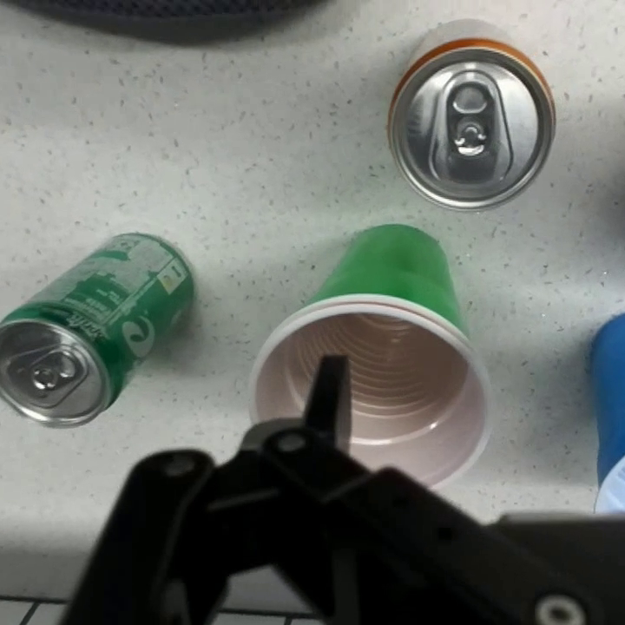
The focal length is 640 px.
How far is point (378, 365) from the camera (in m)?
0.300
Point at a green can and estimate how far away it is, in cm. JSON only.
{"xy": [66, 348], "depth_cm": 26.8}
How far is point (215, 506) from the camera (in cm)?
10.8
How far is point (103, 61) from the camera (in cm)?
31.1
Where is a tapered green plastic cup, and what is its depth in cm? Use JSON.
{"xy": [405, 311], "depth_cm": 21.6}
